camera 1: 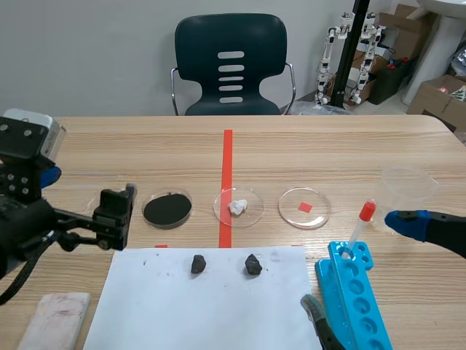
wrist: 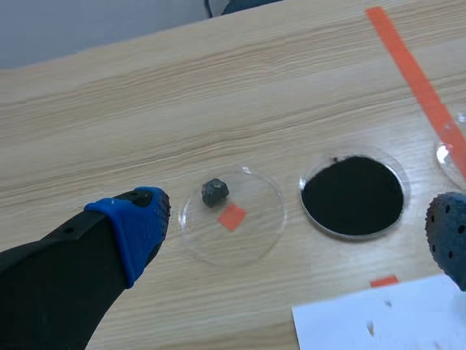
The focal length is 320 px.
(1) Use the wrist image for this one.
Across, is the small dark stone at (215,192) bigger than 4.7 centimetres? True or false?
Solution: False.
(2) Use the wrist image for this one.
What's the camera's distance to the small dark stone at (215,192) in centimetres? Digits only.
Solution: 28.0
